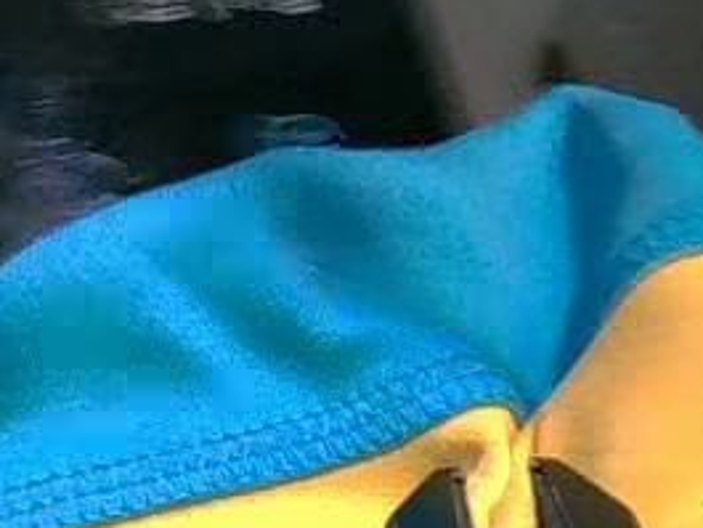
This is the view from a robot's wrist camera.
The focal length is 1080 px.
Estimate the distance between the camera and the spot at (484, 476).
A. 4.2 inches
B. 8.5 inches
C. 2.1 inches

A. 4.2 inches

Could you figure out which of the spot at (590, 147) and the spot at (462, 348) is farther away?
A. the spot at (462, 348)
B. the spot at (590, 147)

B. the spot at (590, 147)

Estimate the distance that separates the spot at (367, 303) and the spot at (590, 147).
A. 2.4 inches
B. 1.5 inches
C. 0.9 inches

B. 1.5 inches

